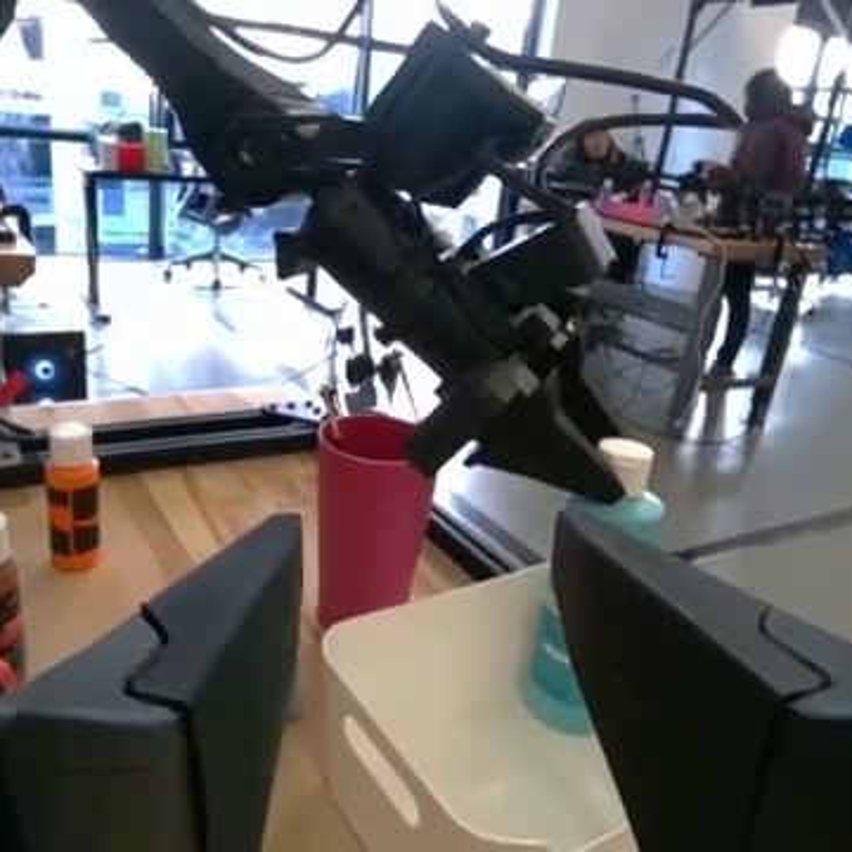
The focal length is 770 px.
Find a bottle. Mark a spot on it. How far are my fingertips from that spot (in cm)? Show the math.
Where the fingertips would meet: at (446, 549), depth ≈ 10.9 cm
Bottle: at (74, 476), depth ≈ 50.6 cm
Ahead = object depth − fingertip depth = 50.6 − 10.9 = 39.7 cm
Right of the fingertips ≈ -20.6 cm
Down from the fingertips ≈ 2.0 cm
Total distance = √(ahead² + right² + down²) = √(39.7² + (-20.6)² + 2.0²) = 44.8 cm
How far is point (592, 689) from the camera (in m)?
0.097
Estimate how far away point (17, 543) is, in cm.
55.7
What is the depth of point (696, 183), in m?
3.393
